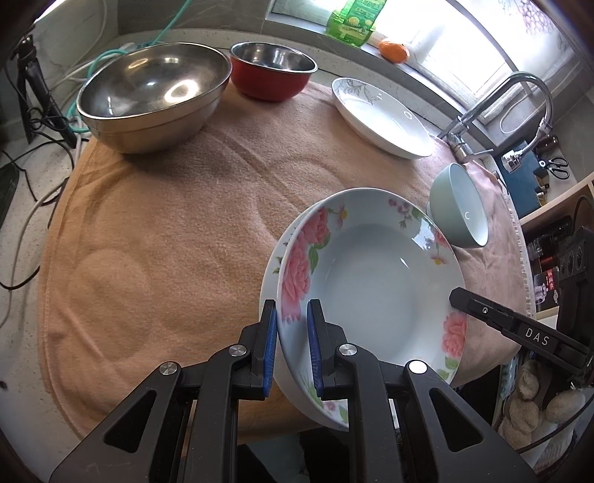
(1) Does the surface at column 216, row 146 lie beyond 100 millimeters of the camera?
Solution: Yes
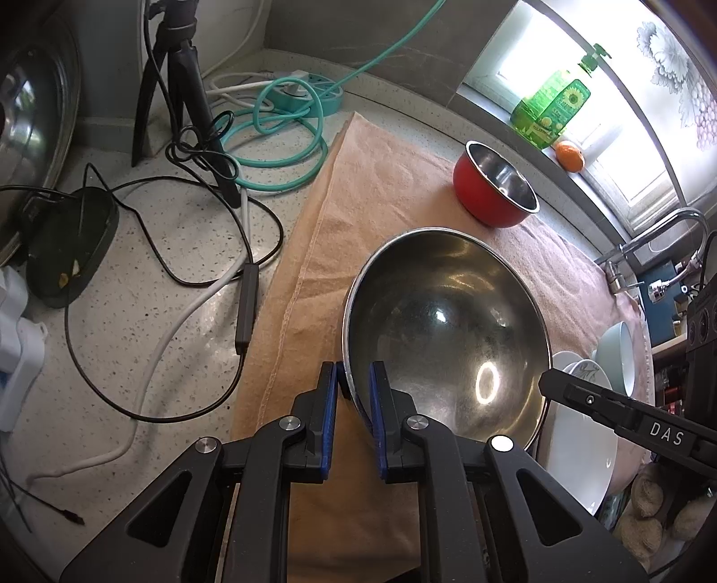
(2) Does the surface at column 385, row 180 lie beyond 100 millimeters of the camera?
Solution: Yes
